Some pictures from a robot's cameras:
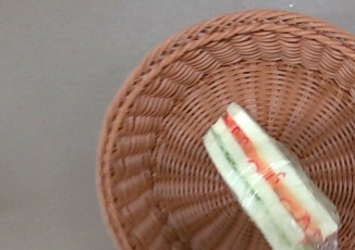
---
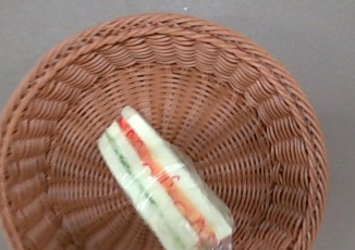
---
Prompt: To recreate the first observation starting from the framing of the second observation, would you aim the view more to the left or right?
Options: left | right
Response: left

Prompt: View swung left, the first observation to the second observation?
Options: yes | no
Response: no

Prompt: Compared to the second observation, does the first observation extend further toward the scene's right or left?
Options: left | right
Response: left

